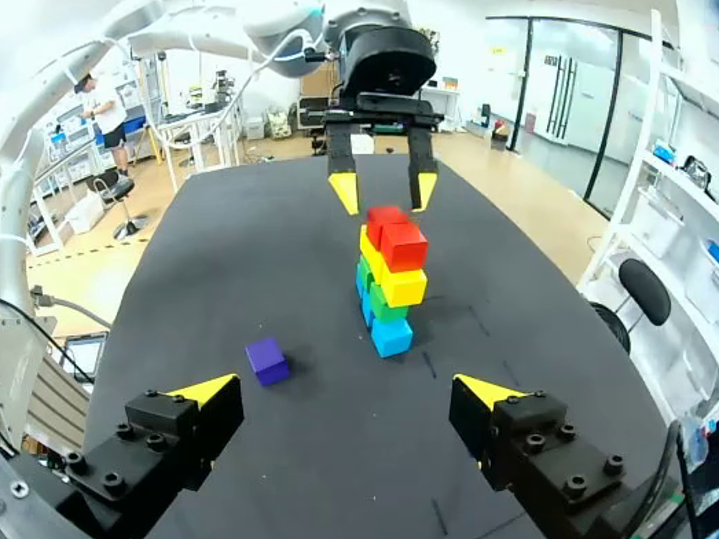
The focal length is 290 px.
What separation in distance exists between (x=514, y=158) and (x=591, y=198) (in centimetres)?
127.2

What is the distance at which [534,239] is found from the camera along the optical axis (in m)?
1.885

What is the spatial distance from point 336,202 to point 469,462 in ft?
1.494

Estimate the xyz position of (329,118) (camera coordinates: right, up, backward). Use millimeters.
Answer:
(-26, 132, -230)

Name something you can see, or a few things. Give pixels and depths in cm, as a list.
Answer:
- red cubes [395, 237]: 23.5 cm
- purple cube [266, 360]: 23.7 cm

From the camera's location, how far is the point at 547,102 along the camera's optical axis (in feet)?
9.626

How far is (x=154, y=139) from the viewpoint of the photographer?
2.955 metres

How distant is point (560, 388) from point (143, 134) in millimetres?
4641

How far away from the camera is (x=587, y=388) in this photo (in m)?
0.239

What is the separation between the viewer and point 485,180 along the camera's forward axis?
264.3 cm

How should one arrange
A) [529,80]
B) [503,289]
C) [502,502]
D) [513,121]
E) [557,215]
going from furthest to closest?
[513,121]
[529,80]
[557,215]
[503,289]
[502,502]

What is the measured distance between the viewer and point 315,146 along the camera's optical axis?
9.220 ft

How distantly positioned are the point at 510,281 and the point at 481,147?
13.070ft

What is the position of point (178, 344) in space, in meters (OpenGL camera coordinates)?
(-0.203, -0.083, -0.272)

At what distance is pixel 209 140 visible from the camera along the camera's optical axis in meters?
3.189

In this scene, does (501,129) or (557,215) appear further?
(501,129)

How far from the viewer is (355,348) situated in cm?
28.8

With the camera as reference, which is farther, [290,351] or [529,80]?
[529,80]
